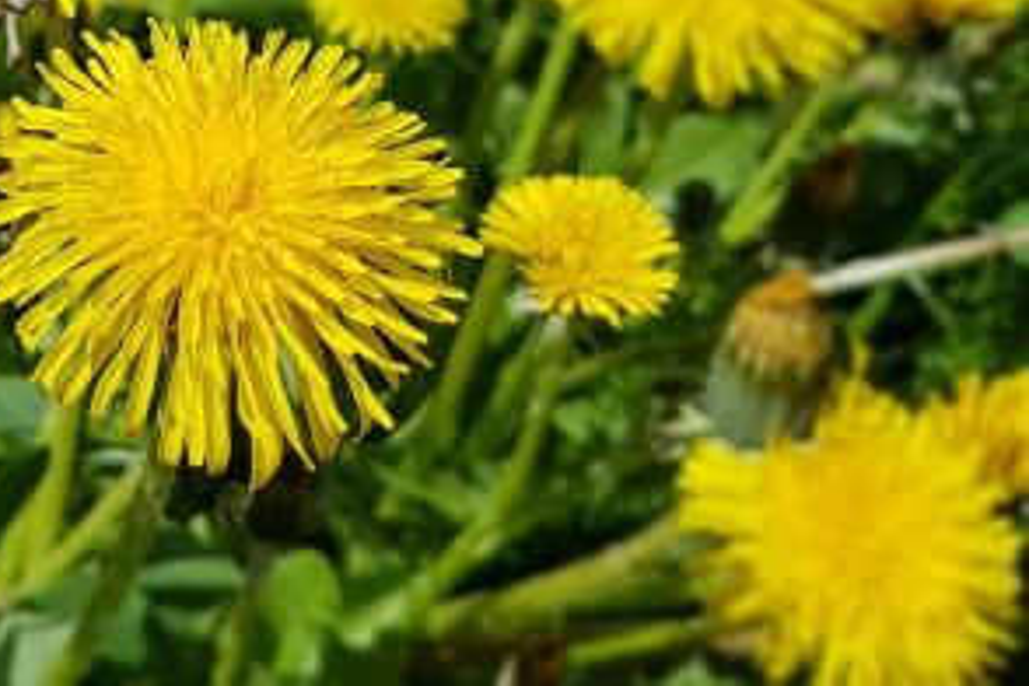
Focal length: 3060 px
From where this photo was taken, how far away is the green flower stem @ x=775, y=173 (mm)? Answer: 329 millimeters
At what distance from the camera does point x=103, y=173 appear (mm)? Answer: 233 millimeters
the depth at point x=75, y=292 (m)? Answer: 0.229 meters
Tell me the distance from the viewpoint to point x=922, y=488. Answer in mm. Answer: 281 millimeters
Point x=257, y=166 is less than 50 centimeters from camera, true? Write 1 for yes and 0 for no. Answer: 1
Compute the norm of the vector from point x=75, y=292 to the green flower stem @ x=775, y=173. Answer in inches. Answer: 4.8 inches
